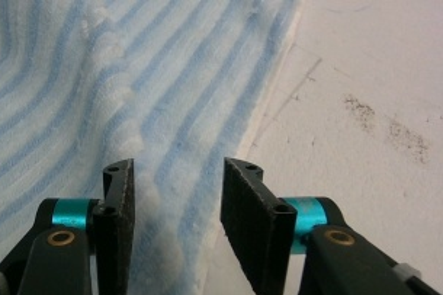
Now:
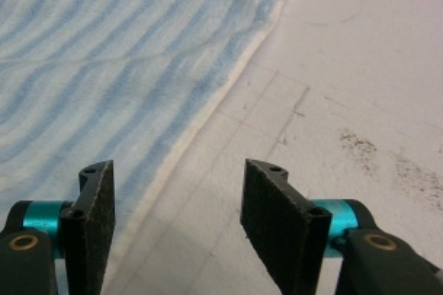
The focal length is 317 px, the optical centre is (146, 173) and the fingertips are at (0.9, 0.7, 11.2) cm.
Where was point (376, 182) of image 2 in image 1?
[372, 137]
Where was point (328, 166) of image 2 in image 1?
[333, 120]
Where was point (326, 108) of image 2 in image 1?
[334, 76]
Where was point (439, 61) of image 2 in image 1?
[435, 51]
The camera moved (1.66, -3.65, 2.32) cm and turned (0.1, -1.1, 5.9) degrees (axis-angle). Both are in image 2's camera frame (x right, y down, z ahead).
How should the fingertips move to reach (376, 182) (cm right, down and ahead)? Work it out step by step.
Same point in image 1: (372, 137)
Lens distortion: small
Without the rotation = (372, 137) rotated by (-0.1, 1.1, -5.9) degrees = (376, 113)
Shift in y = 113 − 182 = -69 px
Pixels from centre = 113 − 173 = -60 px
Depth = (focal length × move down − pixels from centre × move ahead) / shift = (317 × (-3.65) − (-60) × 2.32) / (-69) = (-1157.05 − (-139.2)) / (-69) = -1017.85 / (-69) = 14.8 cm
Right of the camera ≈ 10.9 cm
Down from the camera ≈ 0.4 cm
Offset = (right, down, depth) − fingertips = (10.9, 0.4, 14.8) − (0.9, 0.7, 11.2) = (10.0, -0.3, 3.6) cm
Would the fingertips close on that exact spot? no
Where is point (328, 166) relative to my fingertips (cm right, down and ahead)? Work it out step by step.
Same point in image 1: (333, 120)
Lens distortion: small
Without the rotation = (333, 120) rotated by (-0.1, 1.1, -5.9) degrees = (335, 100)
Shift in y = 100 − 166 = -66 px
Pixels from centre = 100 − 173 = -73 px
Depth = (focal length × move down − pixels from centre × move ahead) / shift = (317 × (-3.65) − (-73) × 2.32) / (-66) = (-1157.05 − (-169.36)) / (-66) = -987.69 / (-66) = 15.0 cm
Right of the camera = (x − centre x) × depth / focal length = (328 − 146) × 15.0 / 317 = 8.6 cm
Down from the camera = (y − centre y) × depth / focal length = (166 − 173) × 15.0 / 317 = -0.3 cm
Offset = (right, down, depth) − fingertips = (8.6, -0.3, 15.0) − (0.9, 0.7, 11.2) = (7.7, -1.0, 3.8) cm
Would the fingertips close on that exact spot? no
